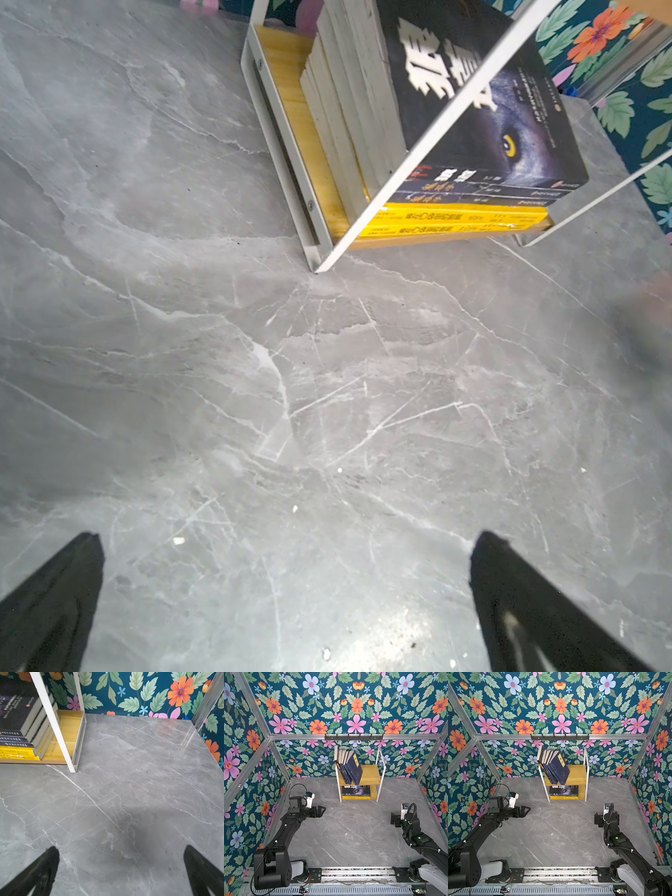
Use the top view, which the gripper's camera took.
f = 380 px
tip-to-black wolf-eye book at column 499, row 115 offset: right 6.3 in, then up 4.0 in, then forward 9.9 in
